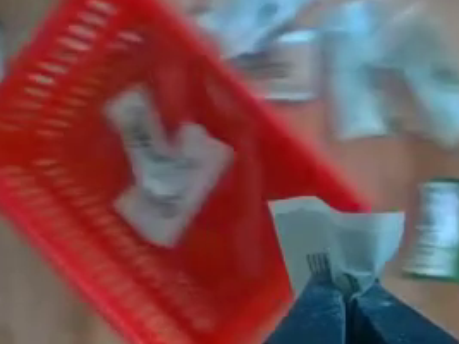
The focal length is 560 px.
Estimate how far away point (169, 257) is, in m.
0.283
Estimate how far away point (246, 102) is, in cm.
22.6
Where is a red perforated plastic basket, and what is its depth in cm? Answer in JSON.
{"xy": [191, 296], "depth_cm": 27.8}
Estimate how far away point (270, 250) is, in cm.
27.5
